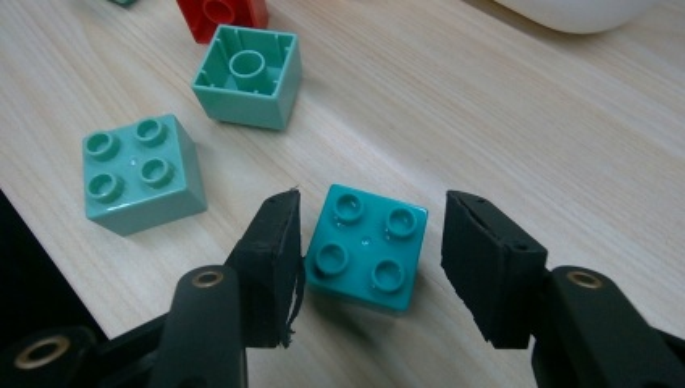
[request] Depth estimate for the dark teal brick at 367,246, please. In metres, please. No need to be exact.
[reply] 0.11 m.
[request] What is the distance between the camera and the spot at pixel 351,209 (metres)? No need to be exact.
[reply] 0.11 m.
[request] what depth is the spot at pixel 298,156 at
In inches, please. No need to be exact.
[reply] 5 in.
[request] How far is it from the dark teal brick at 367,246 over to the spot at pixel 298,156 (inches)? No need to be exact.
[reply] 2 in.
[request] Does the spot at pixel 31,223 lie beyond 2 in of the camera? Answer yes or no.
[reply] Yes.
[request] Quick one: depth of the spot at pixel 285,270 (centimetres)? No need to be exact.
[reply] 8 cm.
